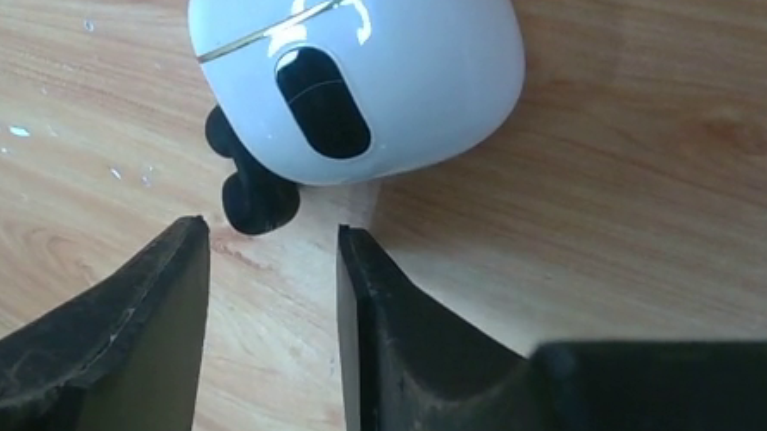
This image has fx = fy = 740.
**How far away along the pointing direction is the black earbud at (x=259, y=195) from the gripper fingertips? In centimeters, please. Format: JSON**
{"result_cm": 0.6}

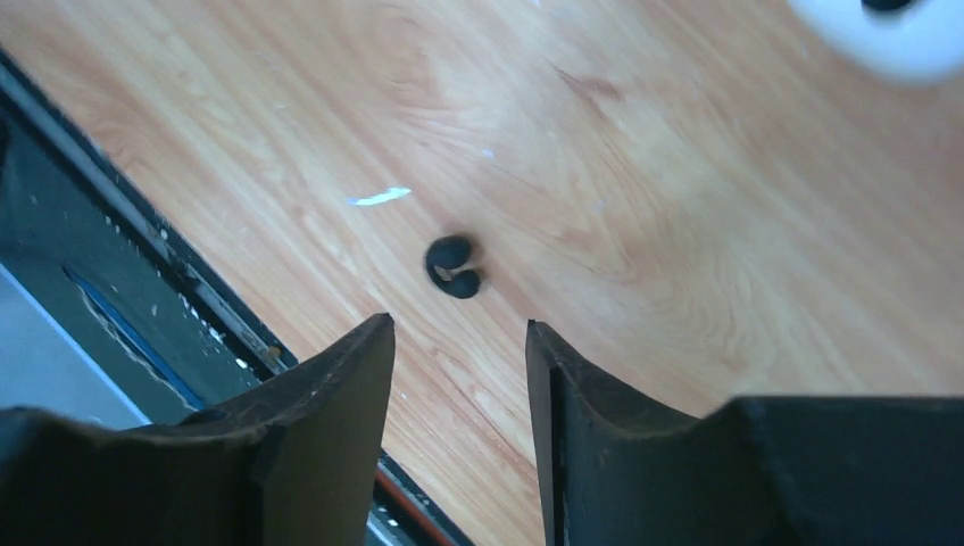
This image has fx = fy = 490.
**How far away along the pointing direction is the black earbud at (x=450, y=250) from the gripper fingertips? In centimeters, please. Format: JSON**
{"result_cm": 5.3}

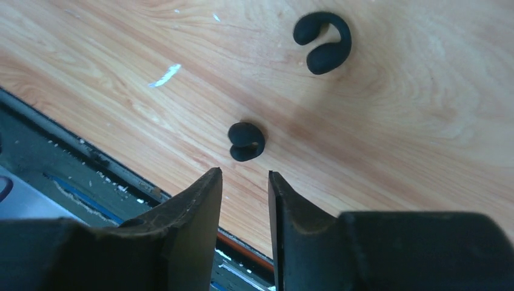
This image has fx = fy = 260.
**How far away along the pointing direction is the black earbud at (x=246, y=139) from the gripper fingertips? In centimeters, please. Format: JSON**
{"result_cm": 2.0}

